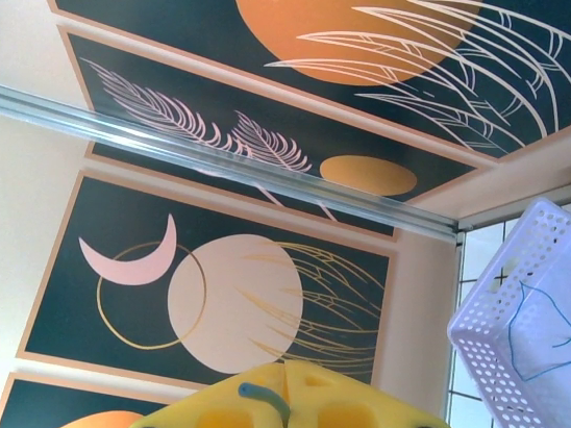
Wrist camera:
[request] I need to know if the lilac basket at pixel (495,362) is closer than 780 mm to the camera.
[reply] yes
[request] How far is the spot at (315,387) located from the lilac basket at pixel (495,362)?
[reply] 644 mm
[request] How far off is the spot at (315,387) from whoever took this picture?
[reply] 76 mm
[request] Compute the norm of the vector from the spot at (397,74) to the spot at (290,321).
[reply] 480 mm
[request] Could you check which is nearer to the camera, the spot at (141,69) or the spot at (290,321)?
[reply] the spot at (141,69)
[request] The spot at (317,255) — depth?
[reply] 811 mm
[request] Estimate the distance between the camera and the spot at (338,313).
[reply] 796 mm
[request] What depth does the camera see the spot at (397,74) at?
[reply] 474 mm
